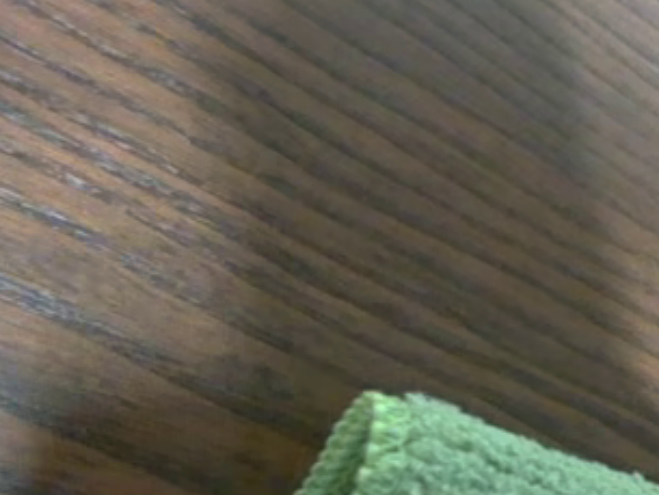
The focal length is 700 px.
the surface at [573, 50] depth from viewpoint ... 5.5 in.
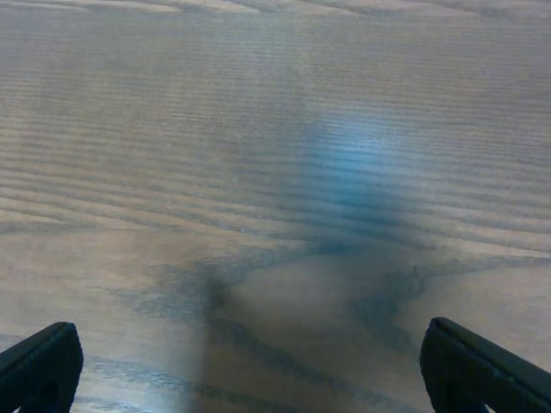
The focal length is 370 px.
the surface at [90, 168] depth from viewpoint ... 8.6 in.
